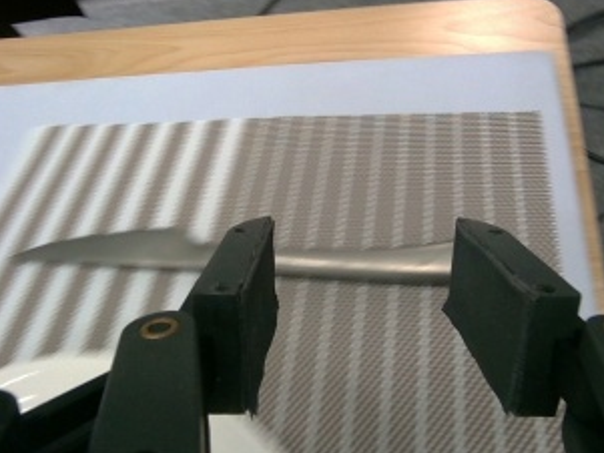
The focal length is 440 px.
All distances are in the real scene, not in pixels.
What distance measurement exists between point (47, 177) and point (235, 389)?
9.50 inches

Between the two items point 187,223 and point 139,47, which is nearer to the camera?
point 187,223

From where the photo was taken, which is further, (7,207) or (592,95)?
(592,95)

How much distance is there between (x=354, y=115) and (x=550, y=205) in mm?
106

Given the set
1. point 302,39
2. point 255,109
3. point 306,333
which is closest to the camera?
point 306,333

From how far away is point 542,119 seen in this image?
0.660 ft

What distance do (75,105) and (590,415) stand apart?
1.056 feet

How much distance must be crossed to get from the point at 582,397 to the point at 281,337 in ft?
0.411

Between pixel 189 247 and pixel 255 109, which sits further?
pixel 255 109

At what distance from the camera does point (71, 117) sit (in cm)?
28.9

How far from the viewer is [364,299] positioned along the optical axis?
6.95 inches

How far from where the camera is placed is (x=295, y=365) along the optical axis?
0.556 feet

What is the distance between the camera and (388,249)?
18.5cm

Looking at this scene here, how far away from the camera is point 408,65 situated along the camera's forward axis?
0.241m

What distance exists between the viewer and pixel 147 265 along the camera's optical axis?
0.210m

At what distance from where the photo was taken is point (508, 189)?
187 millimetres

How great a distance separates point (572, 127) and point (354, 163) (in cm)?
11.2

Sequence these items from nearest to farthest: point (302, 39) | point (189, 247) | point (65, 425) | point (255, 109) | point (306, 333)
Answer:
1. point (65, 425)
2. point (306, 333)
3. point (189, 247)
4. point (255, 109)
5. point (302, 39)

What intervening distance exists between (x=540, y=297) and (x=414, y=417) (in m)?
0.099

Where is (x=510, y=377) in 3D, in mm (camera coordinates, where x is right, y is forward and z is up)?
(37, 74, -27)

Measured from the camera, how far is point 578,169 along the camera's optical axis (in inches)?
7.57

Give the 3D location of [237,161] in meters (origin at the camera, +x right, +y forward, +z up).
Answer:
(-0.034, 0.233, 0.035)

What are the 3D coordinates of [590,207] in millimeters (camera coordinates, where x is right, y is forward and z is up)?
(123, 177, 8)
